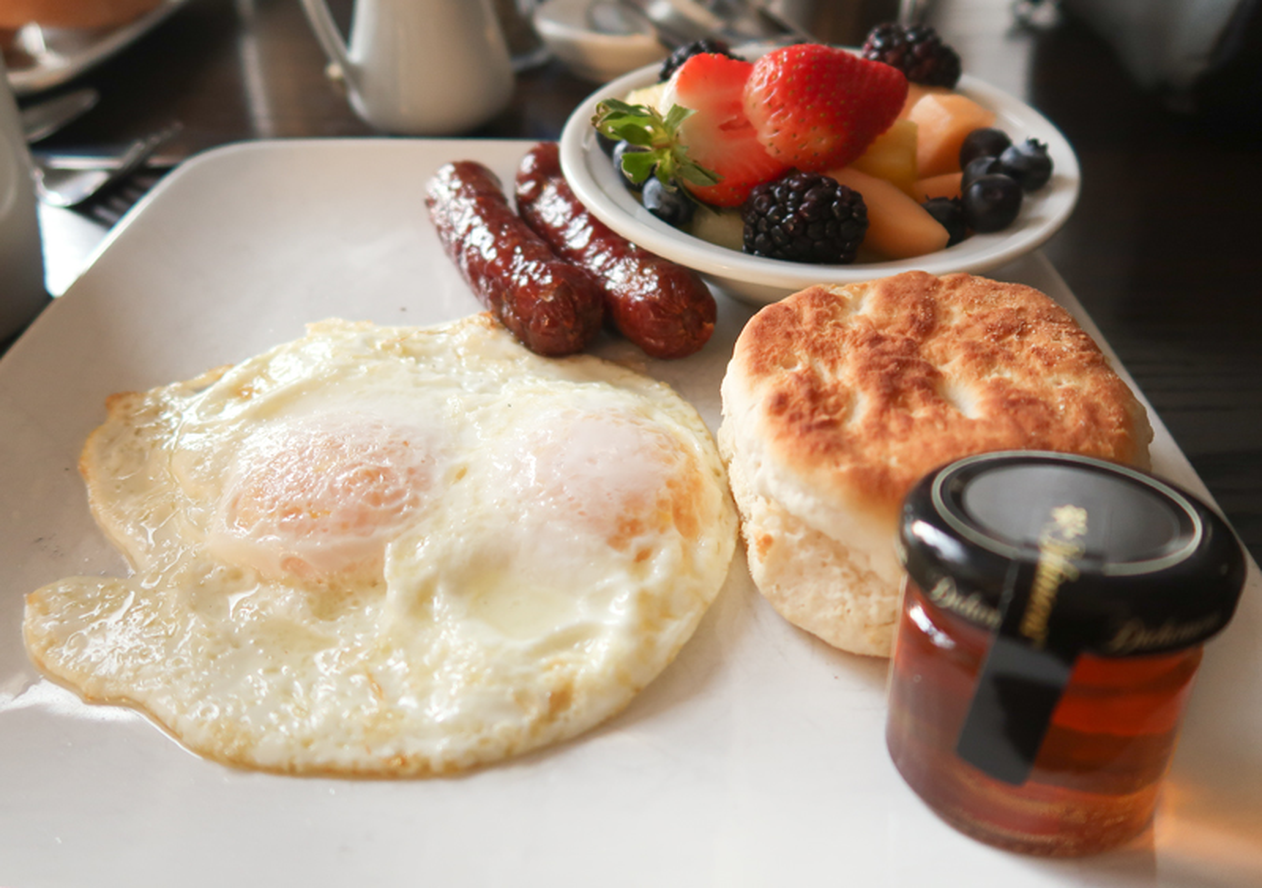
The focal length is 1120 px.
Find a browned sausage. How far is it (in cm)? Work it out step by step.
Position in the image: (616, 264)
Endpoints: (518, 167), (701, 346)
Span in pixels = sqrt((701 - 518)**2 + (346 - 167)**2) = 256 px
Actual span ~ 5.9 cm
Depth = focal length * actual span / span in pixels = 1120 * 5.9 / 256 = 25.8 cm
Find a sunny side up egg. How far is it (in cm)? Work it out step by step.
Position in the image: (390, 549)
Endpoints: (30, 600), (731, 505)
Span in pixels = sqrt((731 - 30)**2 + (600 - 505)**2) = 707 px
Actual span ~ 12.9 cm
Depth = focal length * actual span / span in pixels = 1120 * 12.9 / 707 = 20.4 cm
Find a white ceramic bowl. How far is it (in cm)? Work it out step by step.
Position in the image: (792, 273)
Endpoints: (574, 193), (1071, 207)
Span in pixels = sqrt((1071 - 574)**2 + (207 - 193)**2) = 497 px
Actual span ~ 11.2 cm
Depth = focal length * actual span / span in pixels = 1120 * 11.2 / 497 = 25.2 cm
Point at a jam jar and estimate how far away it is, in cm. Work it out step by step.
Position in the image: (1051, 644)
Endpoints: (1007, 846), (1092, 461)
Span in pixels = sqrt((1092 - 1007)**2 + (846 - 461)**2) = 394 px
Actual span ~ 5.4 cm
Depth = focal length * actual span / span in pixels = 1120 * 5.4 / 394 = 15.4 cm
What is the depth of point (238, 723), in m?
0.184
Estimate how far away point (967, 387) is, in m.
0.198
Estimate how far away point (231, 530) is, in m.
0.208
